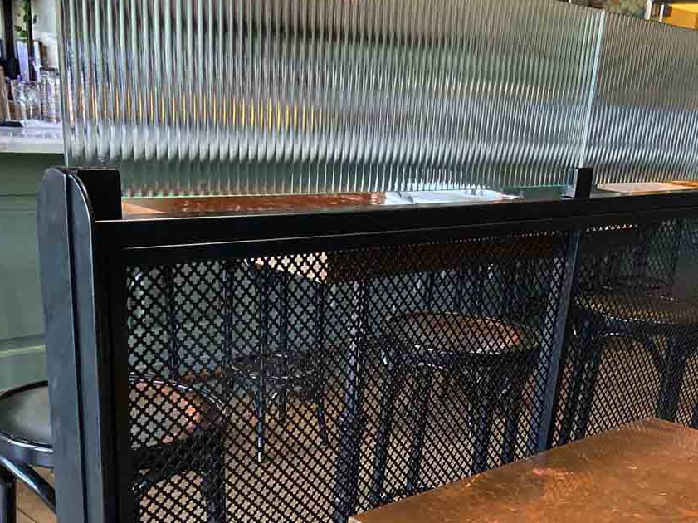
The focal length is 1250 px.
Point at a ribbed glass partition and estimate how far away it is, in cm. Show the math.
Pixel: (305, 67)
Opposite edges: (63, 31), (583, 108)
Size in pixels = √((583 − 63)² + (108 − 31)²) = 526 px
Real size ≈ 95.1 cm
Depth = focal length × real size / size in pixels = 1250 × 95.1 / 526 = 226.0 cm
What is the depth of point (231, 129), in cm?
223.2
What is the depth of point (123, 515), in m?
2.13
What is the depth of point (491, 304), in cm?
261.9
